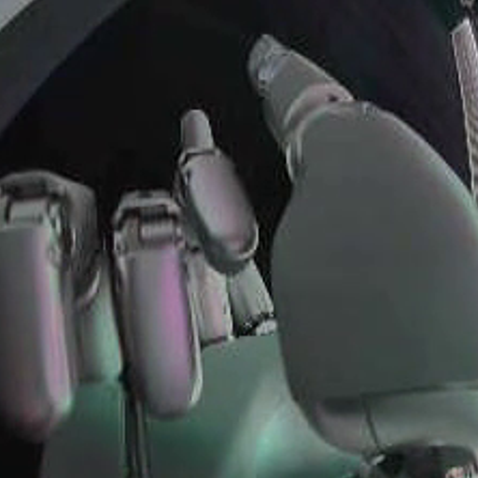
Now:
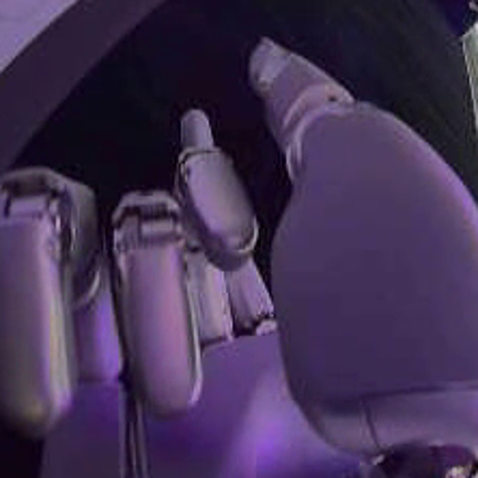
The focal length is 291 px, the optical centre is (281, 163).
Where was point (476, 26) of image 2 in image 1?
[466, 22]
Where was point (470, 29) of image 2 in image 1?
[460, 24]
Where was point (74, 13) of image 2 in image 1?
out of view
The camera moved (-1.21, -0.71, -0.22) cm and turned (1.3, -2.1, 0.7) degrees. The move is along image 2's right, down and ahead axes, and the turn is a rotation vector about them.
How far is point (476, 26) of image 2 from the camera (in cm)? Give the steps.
Match in image 1: (466, 22)
Lens distortion: too large to triangulate
Depth by eye ≈ 240.2 cm
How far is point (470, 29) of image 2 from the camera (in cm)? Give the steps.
Match in image 1: (460, 24)
Lens distortion: too large to triangulate
Depth by eye ≈ 252.8 cm
